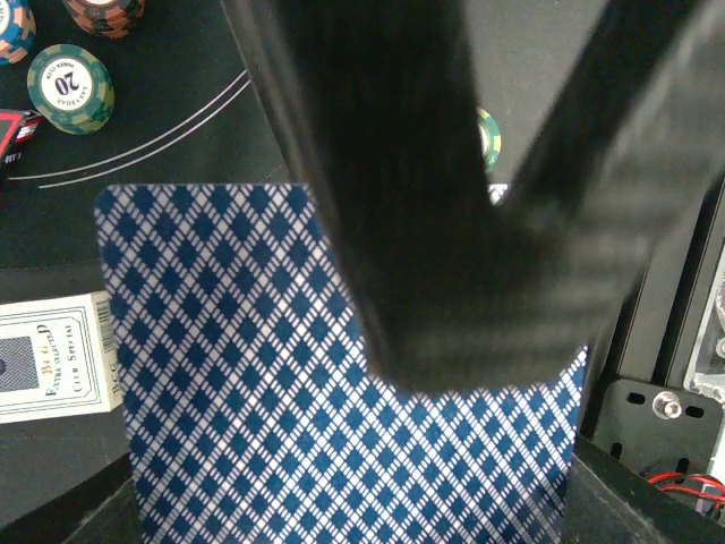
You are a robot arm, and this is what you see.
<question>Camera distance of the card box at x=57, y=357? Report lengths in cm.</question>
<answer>23.5</answer>
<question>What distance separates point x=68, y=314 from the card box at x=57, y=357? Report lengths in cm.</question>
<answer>2.4</answer>
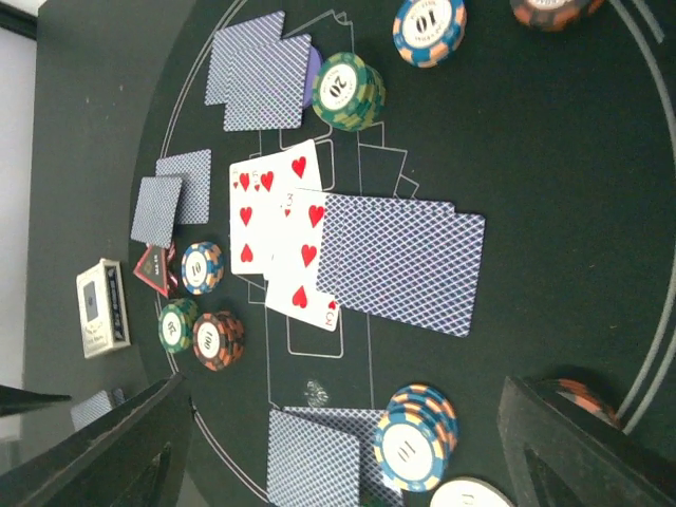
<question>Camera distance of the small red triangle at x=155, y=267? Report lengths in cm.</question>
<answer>37.0</answer>
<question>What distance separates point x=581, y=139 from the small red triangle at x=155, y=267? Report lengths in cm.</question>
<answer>33.5</answer>
